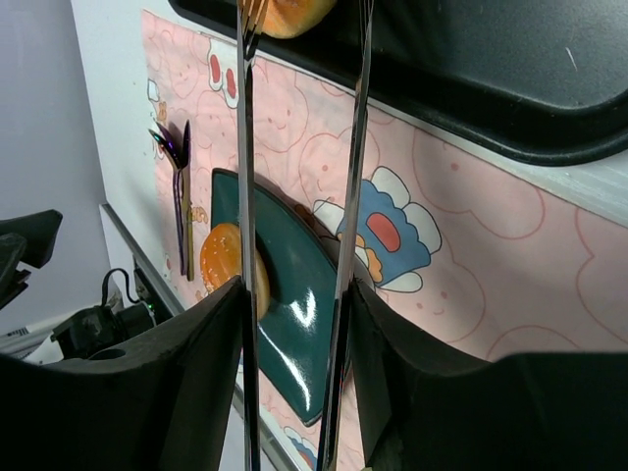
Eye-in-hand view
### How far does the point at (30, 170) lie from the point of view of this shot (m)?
0.700 m

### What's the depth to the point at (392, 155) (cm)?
20.5 cm

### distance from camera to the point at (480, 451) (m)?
0.041 m

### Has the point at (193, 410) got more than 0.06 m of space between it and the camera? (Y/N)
Y

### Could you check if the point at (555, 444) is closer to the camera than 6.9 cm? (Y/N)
Y

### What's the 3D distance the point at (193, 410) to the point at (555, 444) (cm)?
7.3 cm

